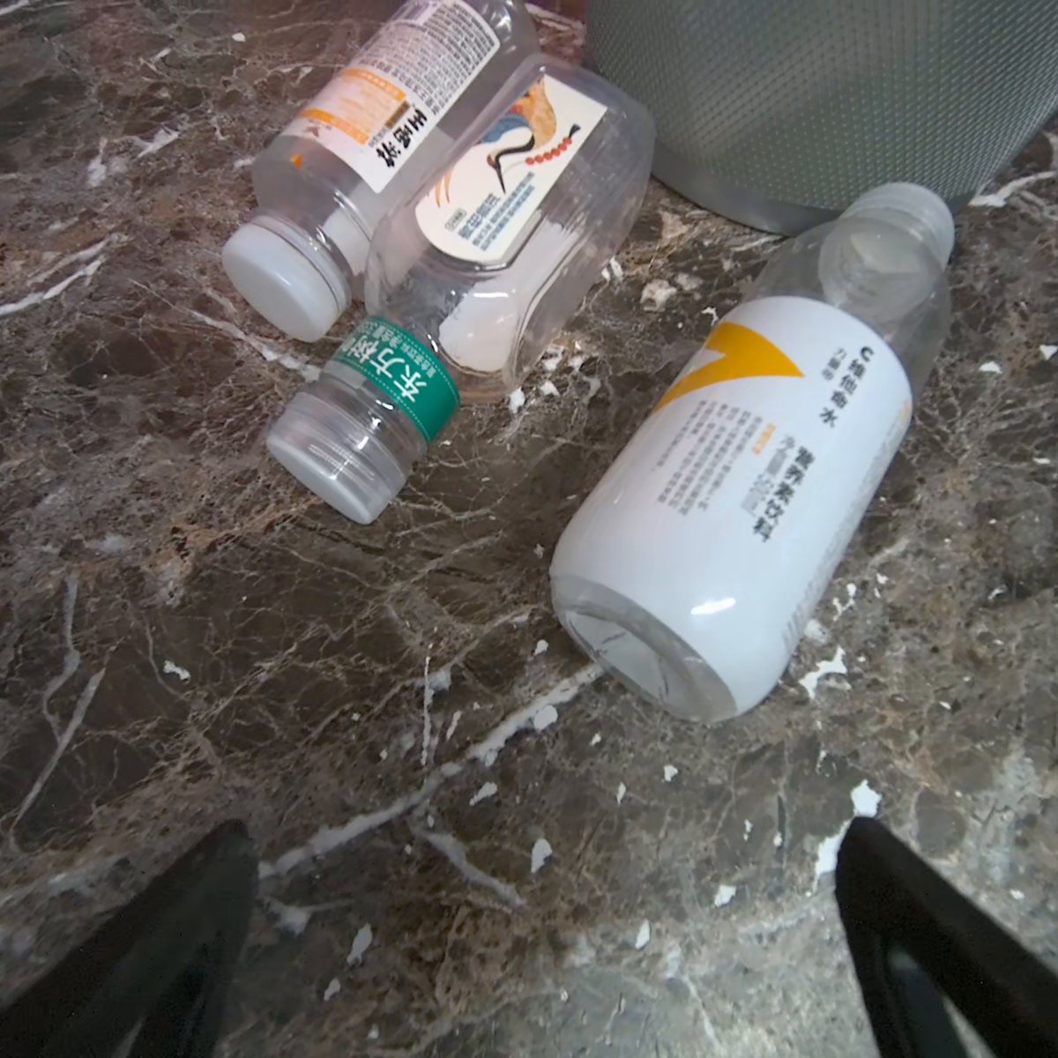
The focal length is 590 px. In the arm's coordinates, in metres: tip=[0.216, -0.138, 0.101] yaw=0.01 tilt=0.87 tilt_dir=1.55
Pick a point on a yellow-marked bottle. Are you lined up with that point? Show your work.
Yellow-marked bottle: at (701, 548)
Going straight down, the gripper lands at: (521, 822)
Gap right in the image ≈ 0.040 m
Gap up in the image ≈ 0.057 m
Image right, in the arm's axes = (cos(yaw), sin(yaw)) = (cos(0.01), sin(0.01)) = (1.000, 0.010)
Image up, in the arm's axes = (-sin(yaw), cos(yaw)) = (-0.010, 1.000)
Move = gap right × image right + gap up × image up = 0.040 × (1.000, 0.010) + 0.057 × (-0.010, 1.000) = (0.039, 0.057) m
Target = tip + move = (0.216, -0.138) + (0.039, 0.057) = (0.255, -0.081) m
Length of the move = √(0.039² + 0.057²) = 0.069 m
Lined up (within 0.02 m)? 0.069 ≥ 0.02, so no
